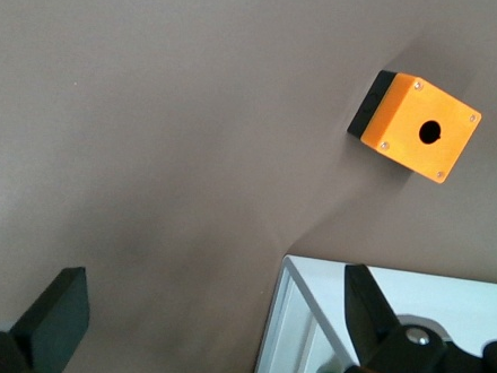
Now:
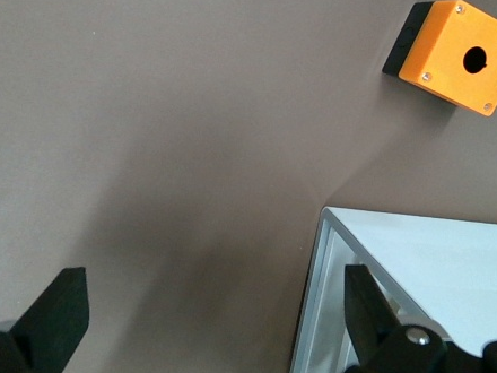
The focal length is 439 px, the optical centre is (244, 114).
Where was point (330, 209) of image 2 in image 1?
[291, 258]
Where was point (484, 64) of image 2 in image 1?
[438, 136]
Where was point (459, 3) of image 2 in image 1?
[417, 80]
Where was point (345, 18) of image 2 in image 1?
[315, 81]
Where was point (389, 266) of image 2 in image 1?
[337, 323]
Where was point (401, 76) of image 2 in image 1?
[363, 140]
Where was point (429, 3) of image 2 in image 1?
[393, 74]
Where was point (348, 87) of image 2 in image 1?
[314, 144]
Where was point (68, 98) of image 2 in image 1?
[46, 142]
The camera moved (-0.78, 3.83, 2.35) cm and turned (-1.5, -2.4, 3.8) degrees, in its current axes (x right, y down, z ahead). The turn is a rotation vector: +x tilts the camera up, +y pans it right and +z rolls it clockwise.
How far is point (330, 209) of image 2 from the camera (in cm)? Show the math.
Match in image 1: (291, 258)
Lens distortion: small
Without the rotation = (291, 258) rotated by (1.5, 2.4, -3.8) degrees = (318, 242)
Parallax in y = 242 - 209 = 33 px
Pixels from centre = 242 - 114 = 128 px
Depth = (focal length * move down - pixels from centre * move ahead) / parallax = (439 * 3.83 - 128 * 2.35) / 33 = (1681.37 - 300.8) / 33 = 1380.57 / 33 = 41.8 cm
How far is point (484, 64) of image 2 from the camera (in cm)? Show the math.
Match in image 1: (438, 136)
Lens distortion: small
Without the rotation = (438, 136) rotated by (1.5, 2.4, -3.8) degrees = (461, 111)
Parallax in y = 111 - 64 = 47 px
Pixels from centre = 111 - 114 = -3 px
Depth = (focal length * move down - pixels from centre * move ahead) / parallax = (439 * 3.83 - (-3) * 2.35) / 47 = (1681.37 - (-7.05)) / 47 = 1688.42 / 47 = 35.9 cm
